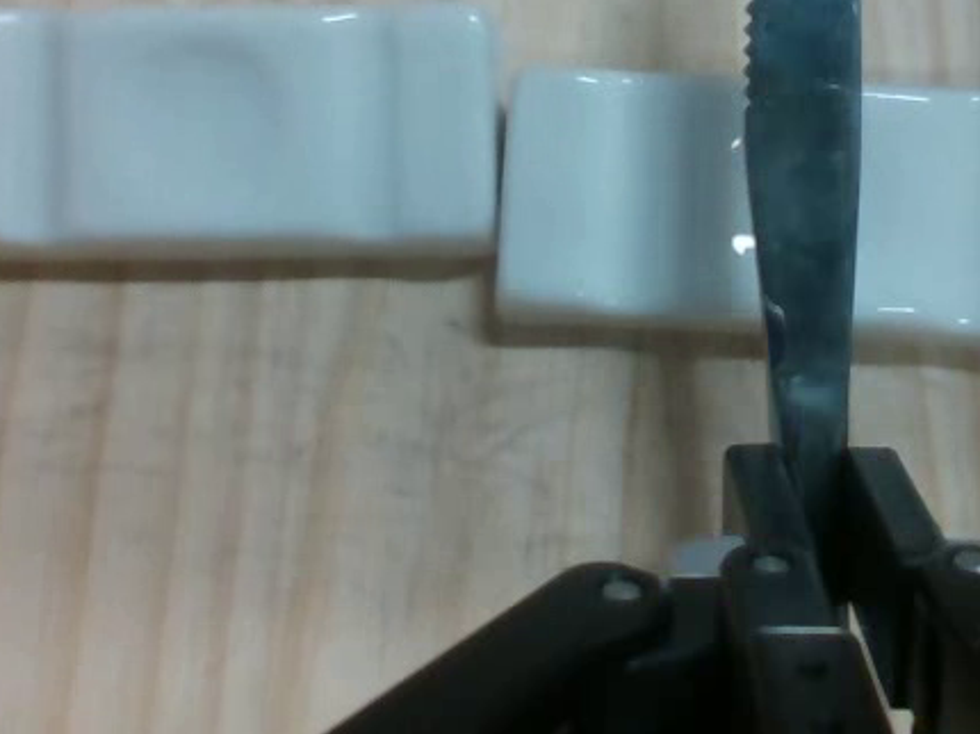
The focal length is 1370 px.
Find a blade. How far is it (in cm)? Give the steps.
Pixel: (801, 135)
Edges: (746, 127), (858, 127)
Apparent span = 858 - 746 = 112 px
Actual span: about 1.5 cm
Distance = focal length * actual span / apparent span = 1370 * 1.5 / 112 = 18.3 cm
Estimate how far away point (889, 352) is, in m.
0.260
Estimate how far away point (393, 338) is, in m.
0.262
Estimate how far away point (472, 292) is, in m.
0.264
